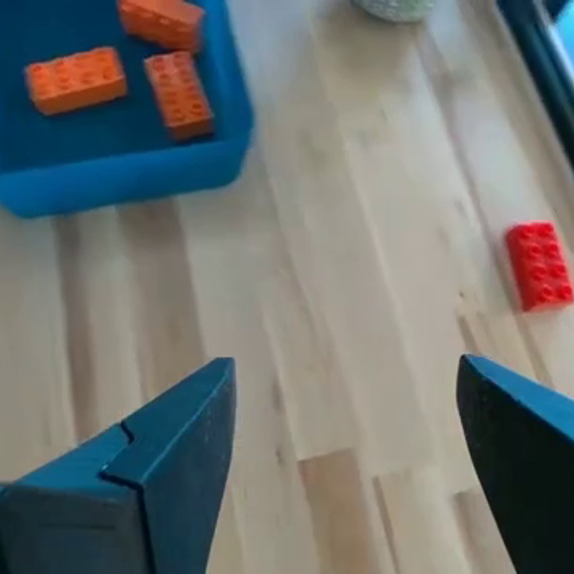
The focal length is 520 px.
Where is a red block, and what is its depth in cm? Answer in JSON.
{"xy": [539, 268], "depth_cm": 37.6}
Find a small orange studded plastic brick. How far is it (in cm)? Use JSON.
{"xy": [174, 29], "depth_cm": 39.8}
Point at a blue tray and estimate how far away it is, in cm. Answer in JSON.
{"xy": [43, 174], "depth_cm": 31.1}
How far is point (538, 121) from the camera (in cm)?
44.6
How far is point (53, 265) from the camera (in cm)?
35.8
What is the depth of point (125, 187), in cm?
35.3
